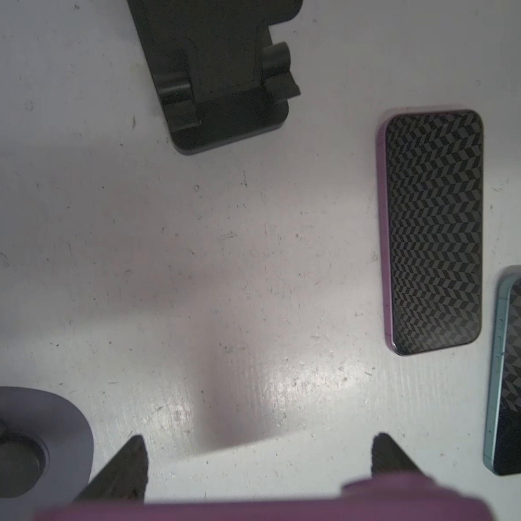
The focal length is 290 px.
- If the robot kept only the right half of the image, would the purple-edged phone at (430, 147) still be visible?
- Yes.
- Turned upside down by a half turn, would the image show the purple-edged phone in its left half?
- Yes.
